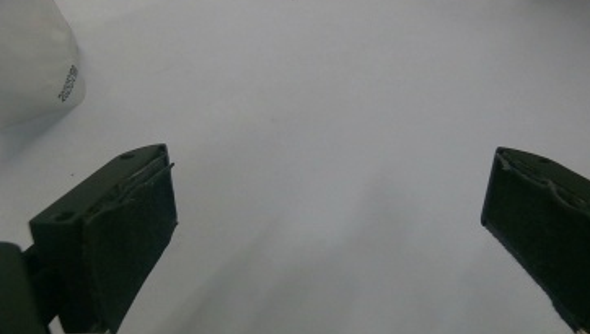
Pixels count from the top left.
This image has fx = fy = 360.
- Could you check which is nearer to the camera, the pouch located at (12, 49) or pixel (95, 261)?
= pixel (95, 261)
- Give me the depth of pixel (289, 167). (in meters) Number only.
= 0.157
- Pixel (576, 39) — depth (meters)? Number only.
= 0.224
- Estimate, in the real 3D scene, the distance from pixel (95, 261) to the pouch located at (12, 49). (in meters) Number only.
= 0.125
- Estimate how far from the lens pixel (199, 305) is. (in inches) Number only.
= 4.8
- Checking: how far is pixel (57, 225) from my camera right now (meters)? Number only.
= 0.062
